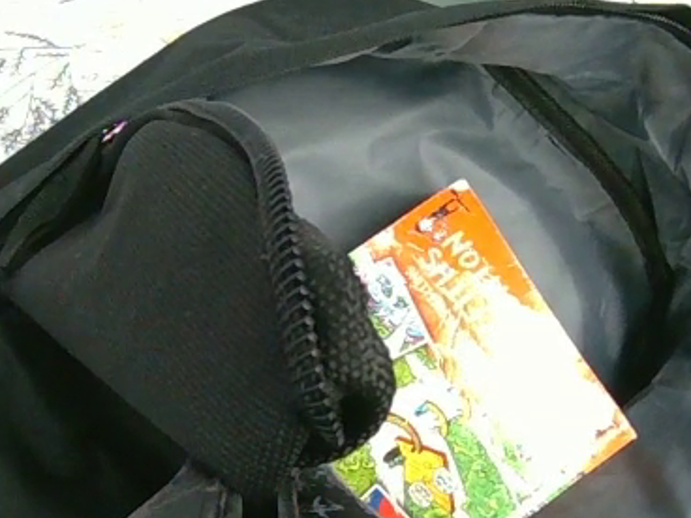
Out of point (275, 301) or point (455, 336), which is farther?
point (455, 336)

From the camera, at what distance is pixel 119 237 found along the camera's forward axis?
0.13 meters

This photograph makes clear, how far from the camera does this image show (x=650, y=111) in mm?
342

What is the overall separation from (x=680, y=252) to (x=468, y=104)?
0.368 feet

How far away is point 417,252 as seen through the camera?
13.20 inches

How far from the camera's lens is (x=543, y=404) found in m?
0.34

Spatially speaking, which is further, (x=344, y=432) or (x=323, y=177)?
(x=323, y=177)

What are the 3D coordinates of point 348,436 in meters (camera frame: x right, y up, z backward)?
(0.000, -0.024, -0.106)

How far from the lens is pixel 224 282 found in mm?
112

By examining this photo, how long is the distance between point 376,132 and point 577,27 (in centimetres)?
8.7

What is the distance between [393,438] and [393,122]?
0.13 m

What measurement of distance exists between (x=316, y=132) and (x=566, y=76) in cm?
10.5

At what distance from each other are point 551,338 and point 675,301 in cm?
6.9

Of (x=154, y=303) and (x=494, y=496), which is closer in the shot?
(x=154, y=303)

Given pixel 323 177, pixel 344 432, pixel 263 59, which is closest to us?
pixel 344 432

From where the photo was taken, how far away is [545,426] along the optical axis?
335 mm

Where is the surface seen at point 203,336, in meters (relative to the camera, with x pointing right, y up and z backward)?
(-0.020, -0.011, -0.111)

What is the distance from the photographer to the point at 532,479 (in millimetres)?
330

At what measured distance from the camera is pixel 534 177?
0.38m

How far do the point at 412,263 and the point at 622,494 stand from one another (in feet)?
0.42

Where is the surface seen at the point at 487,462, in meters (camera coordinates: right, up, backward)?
(0.057, -0.083, -0.328)

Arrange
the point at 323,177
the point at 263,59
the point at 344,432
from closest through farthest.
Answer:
the point at 344,432 < the point at 263,59 < the point at 323,177

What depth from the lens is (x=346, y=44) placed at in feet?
0.95
